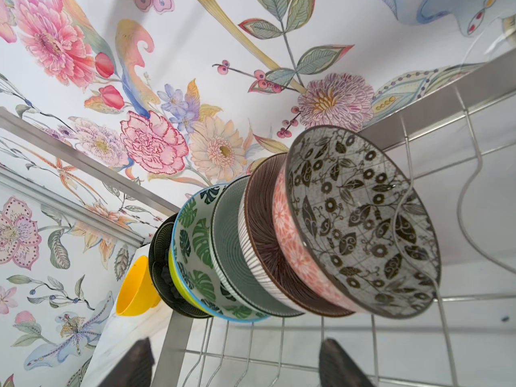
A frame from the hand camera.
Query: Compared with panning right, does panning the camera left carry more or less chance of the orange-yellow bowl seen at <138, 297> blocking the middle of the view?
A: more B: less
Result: A
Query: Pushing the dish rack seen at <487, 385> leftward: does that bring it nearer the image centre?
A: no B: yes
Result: B
